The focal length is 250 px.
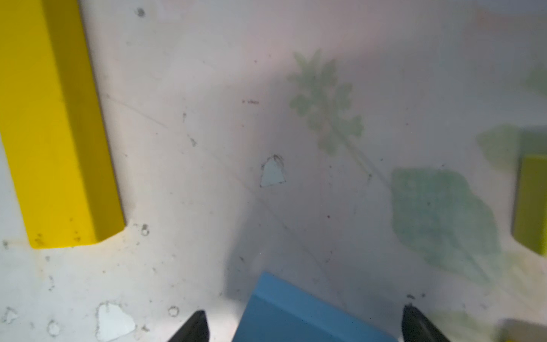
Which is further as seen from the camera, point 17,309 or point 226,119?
point 17,309

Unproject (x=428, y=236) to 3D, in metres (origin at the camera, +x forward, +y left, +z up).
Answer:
(0.090, -0.058, -0.023)

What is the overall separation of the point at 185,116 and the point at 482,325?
137 millimetres

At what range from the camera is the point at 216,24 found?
96 mm

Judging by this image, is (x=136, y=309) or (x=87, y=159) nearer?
(x=87, y=159)

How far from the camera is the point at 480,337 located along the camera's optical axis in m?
0.091

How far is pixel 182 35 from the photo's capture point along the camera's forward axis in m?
0.099

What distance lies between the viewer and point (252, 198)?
10.2 cm

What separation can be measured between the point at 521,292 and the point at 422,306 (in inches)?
1.39

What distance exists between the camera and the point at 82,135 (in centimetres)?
10.0

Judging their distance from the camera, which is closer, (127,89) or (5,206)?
(127,89)

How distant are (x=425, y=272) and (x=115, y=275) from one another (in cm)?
13.1

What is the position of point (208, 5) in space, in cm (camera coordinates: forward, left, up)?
(9.5, 2.3, 5.6)

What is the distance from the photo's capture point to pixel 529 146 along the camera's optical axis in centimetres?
7.9

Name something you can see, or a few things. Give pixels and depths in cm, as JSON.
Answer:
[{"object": "yellow block", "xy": [38, 103], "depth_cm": 9.7}, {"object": "blue block", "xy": [309, 340], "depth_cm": 9.0}]

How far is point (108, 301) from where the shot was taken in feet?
0.407

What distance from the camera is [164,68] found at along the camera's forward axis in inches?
4.02

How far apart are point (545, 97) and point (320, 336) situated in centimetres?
10.7
